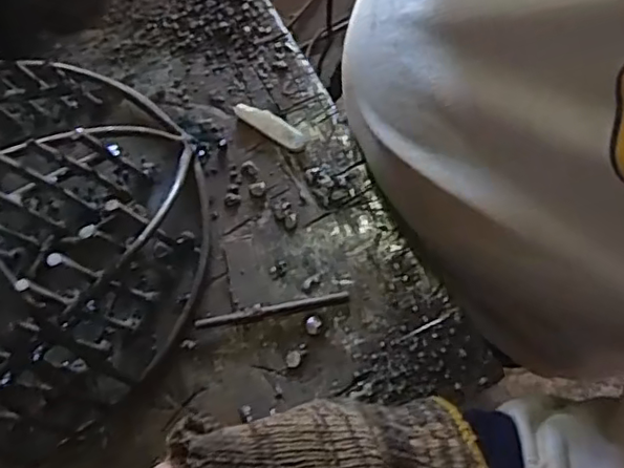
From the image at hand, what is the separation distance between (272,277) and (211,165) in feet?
0.259

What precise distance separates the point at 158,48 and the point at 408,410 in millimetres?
269

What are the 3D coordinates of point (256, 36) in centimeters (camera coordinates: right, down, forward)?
(-3.5, -12.4, 39.7)

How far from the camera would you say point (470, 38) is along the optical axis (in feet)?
0.792

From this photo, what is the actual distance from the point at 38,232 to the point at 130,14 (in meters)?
0.155

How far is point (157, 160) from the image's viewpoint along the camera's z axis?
15.10 inches

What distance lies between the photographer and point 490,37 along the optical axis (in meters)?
0.231

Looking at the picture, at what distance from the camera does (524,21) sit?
0.700 feet

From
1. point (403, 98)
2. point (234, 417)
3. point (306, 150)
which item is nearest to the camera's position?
point (403, 98)

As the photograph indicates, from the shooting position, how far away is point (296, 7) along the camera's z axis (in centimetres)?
140.2

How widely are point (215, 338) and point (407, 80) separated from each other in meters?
0.174

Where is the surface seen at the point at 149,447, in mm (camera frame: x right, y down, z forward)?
(-88, 115, 339)

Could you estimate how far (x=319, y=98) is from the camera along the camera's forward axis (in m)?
0.384

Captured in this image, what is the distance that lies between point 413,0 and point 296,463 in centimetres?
20.0

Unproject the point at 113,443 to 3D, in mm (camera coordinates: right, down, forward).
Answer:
(-108, 114, 342)

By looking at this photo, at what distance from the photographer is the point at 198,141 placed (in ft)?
1.261

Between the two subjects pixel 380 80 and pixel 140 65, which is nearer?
pixel 380 80

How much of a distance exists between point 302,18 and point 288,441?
48.09 inches

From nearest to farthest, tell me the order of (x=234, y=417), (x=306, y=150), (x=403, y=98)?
(x=403, y=98) → (x=234, y=417) → (x=306, y=150)

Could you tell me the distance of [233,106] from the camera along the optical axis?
15.24 inches

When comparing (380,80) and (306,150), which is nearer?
(380,80)

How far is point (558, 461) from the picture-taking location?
273 millimetres

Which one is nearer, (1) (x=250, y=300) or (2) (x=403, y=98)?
(2) (x=403, y=98)
